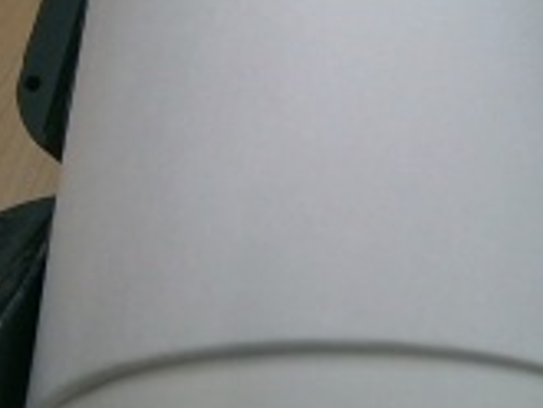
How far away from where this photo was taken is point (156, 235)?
0.205 ft

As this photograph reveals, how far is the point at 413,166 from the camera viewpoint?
6.1 centimetres

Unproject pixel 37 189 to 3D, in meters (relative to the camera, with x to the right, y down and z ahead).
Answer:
(-0.103, -0.007, 0.311)

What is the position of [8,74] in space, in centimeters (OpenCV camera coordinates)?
(-13.5, -6.6, 35.8)

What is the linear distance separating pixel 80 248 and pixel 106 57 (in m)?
0.02

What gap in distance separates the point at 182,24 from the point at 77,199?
21 mm

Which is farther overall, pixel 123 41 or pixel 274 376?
pixel 123 41

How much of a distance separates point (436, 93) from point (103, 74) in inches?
1.38

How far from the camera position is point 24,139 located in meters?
0.33

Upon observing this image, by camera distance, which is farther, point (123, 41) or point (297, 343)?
point (123, 41)

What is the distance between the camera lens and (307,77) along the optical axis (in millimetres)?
65

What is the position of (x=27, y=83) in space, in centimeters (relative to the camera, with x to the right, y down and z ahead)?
(-4.2, -2.1, 12.2)

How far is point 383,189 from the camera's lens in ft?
0.20

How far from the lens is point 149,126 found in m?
0.07

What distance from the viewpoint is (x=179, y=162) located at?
6.4 centimetres

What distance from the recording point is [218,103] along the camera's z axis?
0.215 feet

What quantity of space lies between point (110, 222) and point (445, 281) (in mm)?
31

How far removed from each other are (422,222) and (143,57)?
0.03m

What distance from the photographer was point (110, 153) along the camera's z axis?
70 millimetres
